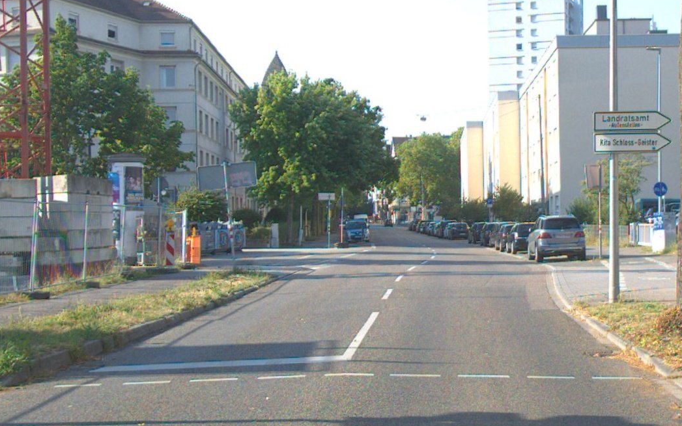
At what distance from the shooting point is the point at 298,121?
68.9 m

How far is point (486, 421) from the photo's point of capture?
8183mm

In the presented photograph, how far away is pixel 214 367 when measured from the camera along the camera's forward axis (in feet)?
39.5

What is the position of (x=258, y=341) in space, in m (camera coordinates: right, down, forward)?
(-1.12, 1.68, 14.51)

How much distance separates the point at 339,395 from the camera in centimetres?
949

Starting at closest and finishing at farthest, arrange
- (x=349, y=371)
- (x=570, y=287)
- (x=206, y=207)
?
(x=349, y=371)
(x=570, y=287)
(x=206, y=207)

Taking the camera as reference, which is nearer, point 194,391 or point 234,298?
point 194,391

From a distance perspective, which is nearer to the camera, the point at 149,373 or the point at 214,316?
the point at 149,373

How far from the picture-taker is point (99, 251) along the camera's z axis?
112 ft

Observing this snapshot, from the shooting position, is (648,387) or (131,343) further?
(131,343)

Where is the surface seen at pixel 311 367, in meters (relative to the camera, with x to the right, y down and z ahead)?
(-0.33, 1.62, 11.60)

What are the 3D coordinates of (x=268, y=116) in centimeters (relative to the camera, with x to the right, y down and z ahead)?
(-452, -581, 6749)

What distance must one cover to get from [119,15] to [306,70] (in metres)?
16.7

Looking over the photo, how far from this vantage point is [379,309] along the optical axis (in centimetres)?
1845

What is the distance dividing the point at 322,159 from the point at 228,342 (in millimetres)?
54471

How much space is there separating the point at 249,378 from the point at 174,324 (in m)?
7.29

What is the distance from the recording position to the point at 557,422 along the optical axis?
26.7 feet

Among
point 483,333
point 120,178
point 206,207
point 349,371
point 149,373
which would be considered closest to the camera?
point 349,371

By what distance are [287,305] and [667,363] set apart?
410 inches

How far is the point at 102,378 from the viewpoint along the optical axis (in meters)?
11.5

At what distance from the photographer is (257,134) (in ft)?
226

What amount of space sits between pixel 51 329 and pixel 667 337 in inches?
338

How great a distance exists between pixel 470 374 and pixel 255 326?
6.52 m
